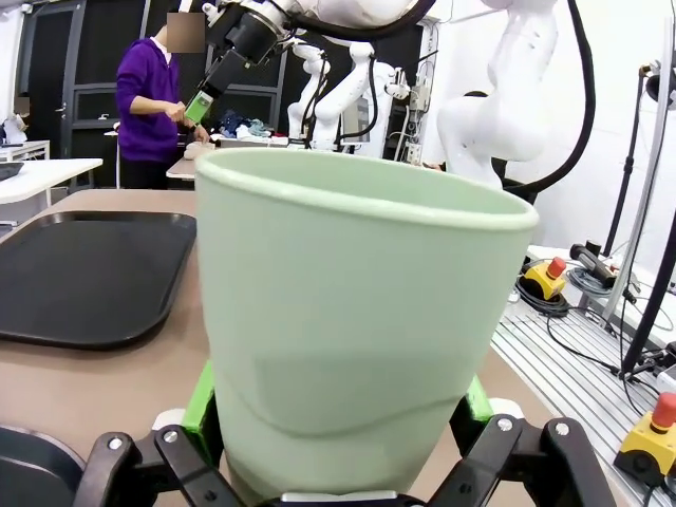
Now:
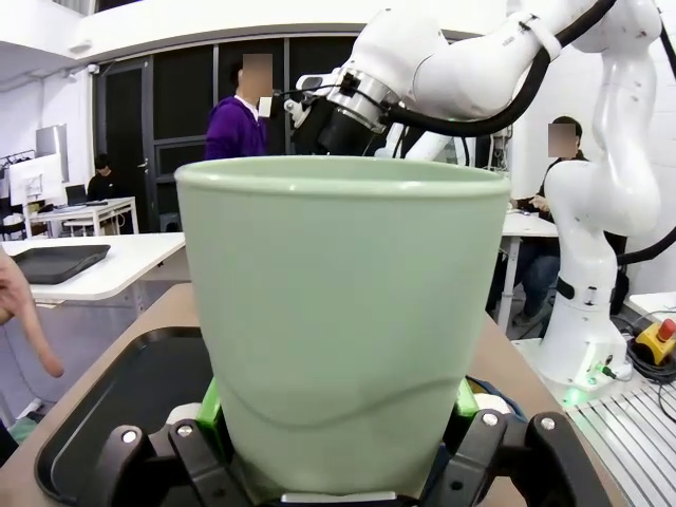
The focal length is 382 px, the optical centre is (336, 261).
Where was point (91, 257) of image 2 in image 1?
[5, 170]
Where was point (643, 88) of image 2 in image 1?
[542, 39]
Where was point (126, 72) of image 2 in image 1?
[57, 13]
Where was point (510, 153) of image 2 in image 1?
[424, 124]
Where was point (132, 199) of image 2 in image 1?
[47, 142]
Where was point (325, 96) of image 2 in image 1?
[239, 3]
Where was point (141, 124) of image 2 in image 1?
[63, 67]
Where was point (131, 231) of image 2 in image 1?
hidden
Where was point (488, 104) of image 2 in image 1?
[378, 13]
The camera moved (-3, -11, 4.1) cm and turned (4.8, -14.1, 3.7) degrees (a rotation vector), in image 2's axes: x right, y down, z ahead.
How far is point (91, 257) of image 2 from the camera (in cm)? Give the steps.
Same point in image 1: (5, 170)
Lens distortion: too large to triangulate
Estimated depth: about 90.3 cm
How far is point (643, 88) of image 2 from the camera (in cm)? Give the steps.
Same point in image 1: (542, 39)
Lens distortion: too large to triangulate
Estimated depth: about 44.8 cm
